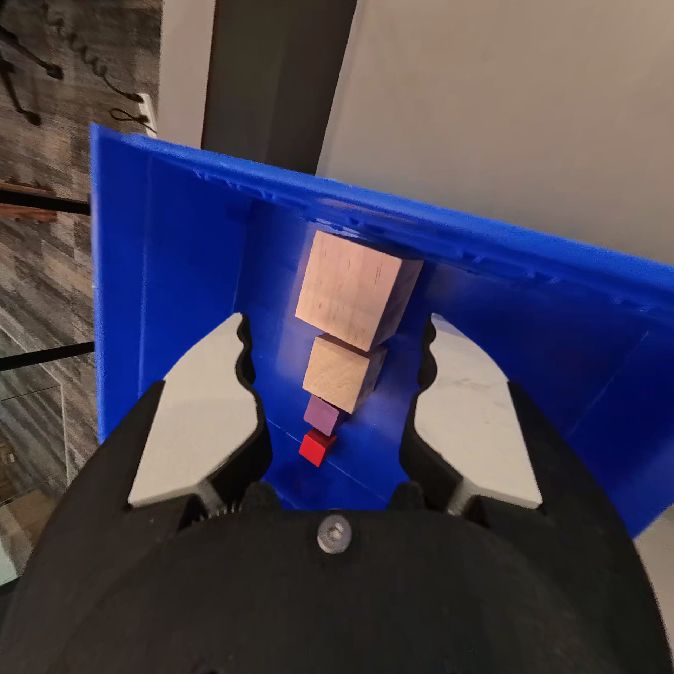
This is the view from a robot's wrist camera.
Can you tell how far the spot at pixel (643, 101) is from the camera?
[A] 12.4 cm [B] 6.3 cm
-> A
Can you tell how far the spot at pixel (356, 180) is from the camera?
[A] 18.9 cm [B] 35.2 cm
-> A
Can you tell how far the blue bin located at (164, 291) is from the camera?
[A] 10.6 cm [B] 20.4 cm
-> B
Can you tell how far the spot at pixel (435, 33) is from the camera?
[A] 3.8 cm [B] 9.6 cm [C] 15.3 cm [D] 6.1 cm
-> C
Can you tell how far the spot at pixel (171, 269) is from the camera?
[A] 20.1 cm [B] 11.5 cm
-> A
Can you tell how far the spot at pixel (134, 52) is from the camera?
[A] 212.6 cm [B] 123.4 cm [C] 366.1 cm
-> B
